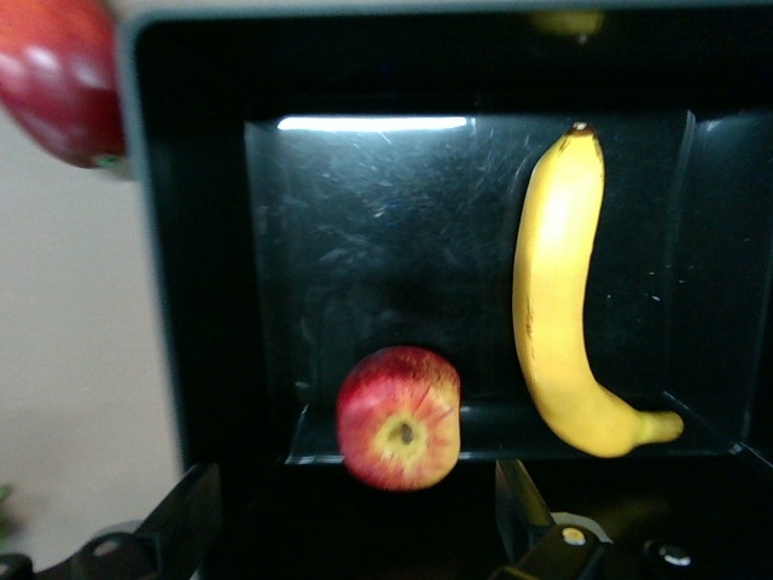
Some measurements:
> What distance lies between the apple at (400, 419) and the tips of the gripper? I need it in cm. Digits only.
6.0
